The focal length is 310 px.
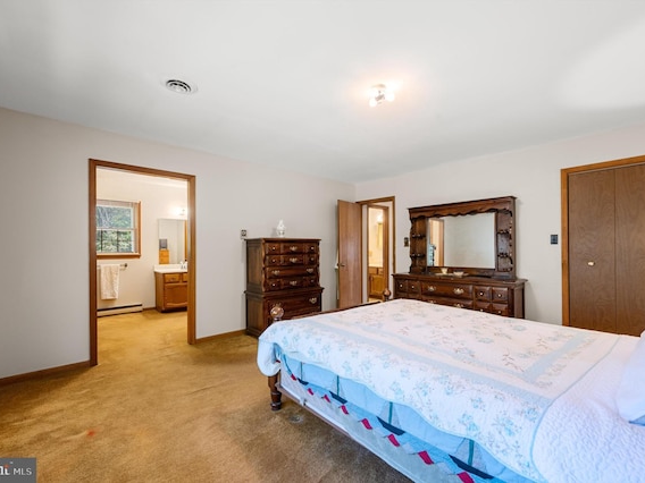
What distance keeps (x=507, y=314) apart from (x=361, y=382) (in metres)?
2.71

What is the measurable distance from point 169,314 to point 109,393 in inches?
124

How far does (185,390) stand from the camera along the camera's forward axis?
2564 mm

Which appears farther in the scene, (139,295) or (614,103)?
(139,295)

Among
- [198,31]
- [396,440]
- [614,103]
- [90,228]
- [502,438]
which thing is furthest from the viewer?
[90,228]

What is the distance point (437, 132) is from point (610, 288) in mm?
2398

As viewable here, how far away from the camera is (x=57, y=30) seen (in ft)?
5.64

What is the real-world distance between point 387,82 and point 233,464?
2640 mm

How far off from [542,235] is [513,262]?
0.44 m

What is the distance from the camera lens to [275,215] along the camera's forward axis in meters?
4.66

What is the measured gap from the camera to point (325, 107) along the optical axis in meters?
2.66

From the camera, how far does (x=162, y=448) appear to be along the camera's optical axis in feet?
5.98

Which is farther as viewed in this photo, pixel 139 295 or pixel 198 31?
pixel 139 295

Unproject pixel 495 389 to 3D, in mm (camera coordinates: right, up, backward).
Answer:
(628, -537, -1122)

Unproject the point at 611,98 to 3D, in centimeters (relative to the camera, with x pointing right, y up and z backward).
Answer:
(231, 115, -248)

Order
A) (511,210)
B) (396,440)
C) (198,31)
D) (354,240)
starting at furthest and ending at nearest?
(354,240) > (511,210) > (198,31) > (396,440)

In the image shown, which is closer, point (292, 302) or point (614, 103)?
point (614, 103)

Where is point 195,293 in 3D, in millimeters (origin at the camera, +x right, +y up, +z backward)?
(-1566, -638, -3807)

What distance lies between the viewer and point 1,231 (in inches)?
105

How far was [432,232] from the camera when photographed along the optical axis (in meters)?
4.64

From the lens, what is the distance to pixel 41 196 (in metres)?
2.85

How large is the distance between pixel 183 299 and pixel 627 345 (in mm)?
5871

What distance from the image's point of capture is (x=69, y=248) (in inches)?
118
